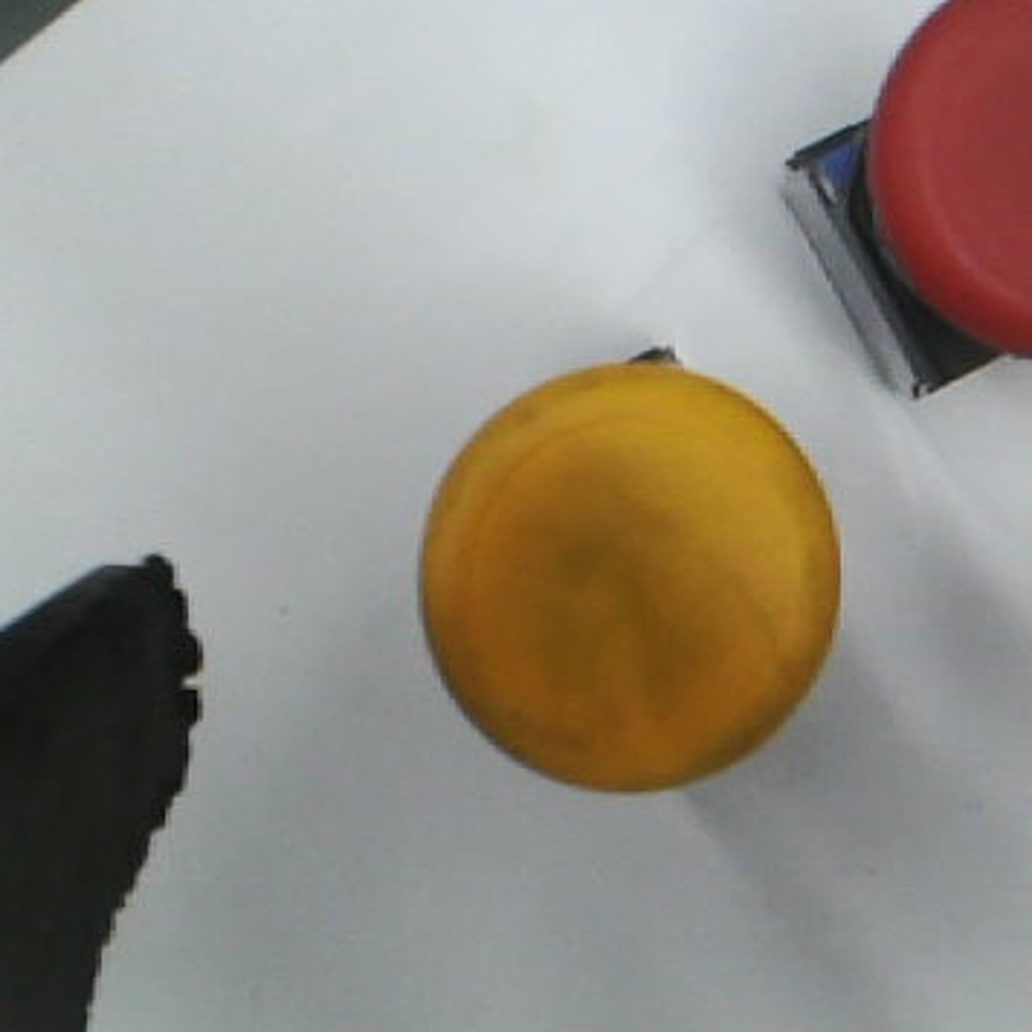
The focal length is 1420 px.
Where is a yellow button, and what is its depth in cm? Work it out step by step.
Pixel: (633, 555)
Opposite edges: (563, 377), (696, 776)
Span in the image = √((696 - 563)² + (776 - 377)²) = 421 px
Actual span ≈ 3.8 cm
Distance from the camera = focal length · actual span / span in the image = 1420 · 3.8 / 421 = 12.8 cm
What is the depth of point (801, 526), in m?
0.128
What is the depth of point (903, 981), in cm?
19.7
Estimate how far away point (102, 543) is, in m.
0.200
